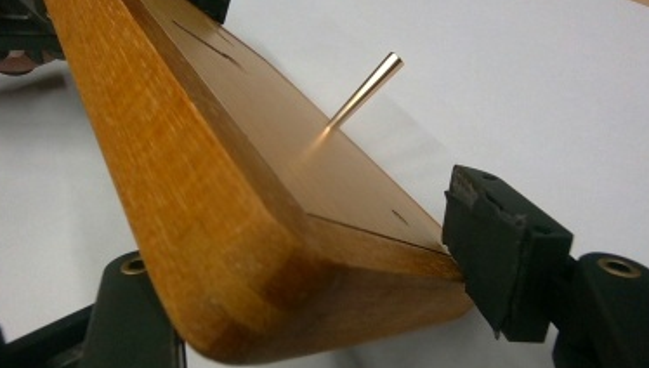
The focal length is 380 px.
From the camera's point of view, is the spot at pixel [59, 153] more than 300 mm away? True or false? False.
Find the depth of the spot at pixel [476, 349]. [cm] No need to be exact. Depth: 13 cm.
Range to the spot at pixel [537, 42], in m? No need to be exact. Looks like 0.24 m.
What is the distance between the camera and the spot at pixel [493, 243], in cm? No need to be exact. Roughly 8 cm from the viewpoint.
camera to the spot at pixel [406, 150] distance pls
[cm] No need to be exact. Close to 19 cm.
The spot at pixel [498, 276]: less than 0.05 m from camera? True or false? False.
